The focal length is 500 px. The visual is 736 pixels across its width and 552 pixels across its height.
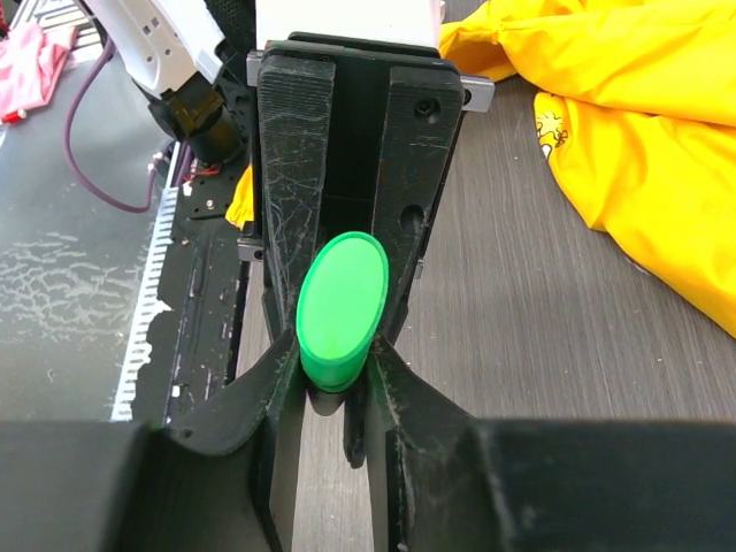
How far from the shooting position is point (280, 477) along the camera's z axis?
10.0 centimetres

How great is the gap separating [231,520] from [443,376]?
1.288 ft

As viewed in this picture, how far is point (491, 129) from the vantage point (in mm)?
544

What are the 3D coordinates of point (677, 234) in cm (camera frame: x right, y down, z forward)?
(23.7, -3.2, 39.2)

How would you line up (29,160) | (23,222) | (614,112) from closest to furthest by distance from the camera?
(614,112) → (23,222) → (29,160)

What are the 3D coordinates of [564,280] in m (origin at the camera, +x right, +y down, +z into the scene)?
(0.174, 0.004, 0.453)

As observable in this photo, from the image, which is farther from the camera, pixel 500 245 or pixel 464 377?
pixel 500 245

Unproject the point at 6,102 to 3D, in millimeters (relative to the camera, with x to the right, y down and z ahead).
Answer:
(-590, -283, 777)

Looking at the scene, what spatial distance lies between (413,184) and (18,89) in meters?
0.90

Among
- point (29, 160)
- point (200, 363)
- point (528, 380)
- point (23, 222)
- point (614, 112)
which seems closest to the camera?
point (528, 380)

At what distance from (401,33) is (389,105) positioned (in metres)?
0.04

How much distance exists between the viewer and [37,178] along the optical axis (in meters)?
0.70

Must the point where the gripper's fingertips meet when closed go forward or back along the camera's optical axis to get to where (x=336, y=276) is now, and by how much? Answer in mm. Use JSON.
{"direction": "back", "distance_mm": 57}

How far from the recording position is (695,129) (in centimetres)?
42.9

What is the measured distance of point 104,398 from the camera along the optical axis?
1.672ft

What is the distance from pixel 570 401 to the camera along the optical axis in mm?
407

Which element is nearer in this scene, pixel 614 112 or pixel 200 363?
pixel 614 112

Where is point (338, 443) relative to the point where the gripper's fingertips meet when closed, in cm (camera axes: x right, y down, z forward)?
(-1.5, 12.7, 28.6)

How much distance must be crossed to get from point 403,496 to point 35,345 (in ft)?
2.08

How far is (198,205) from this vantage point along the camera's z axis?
1.938 ft

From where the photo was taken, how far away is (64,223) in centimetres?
64.3

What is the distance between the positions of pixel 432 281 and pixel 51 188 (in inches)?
22.32

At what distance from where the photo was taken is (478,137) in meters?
0.54

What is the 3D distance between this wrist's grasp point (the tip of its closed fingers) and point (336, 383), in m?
0.05

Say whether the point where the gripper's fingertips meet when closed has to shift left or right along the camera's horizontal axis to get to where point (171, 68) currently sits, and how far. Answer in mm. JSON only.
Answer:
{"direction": "left", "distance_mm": 178}

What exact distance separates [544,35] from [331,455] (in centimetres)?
42.2
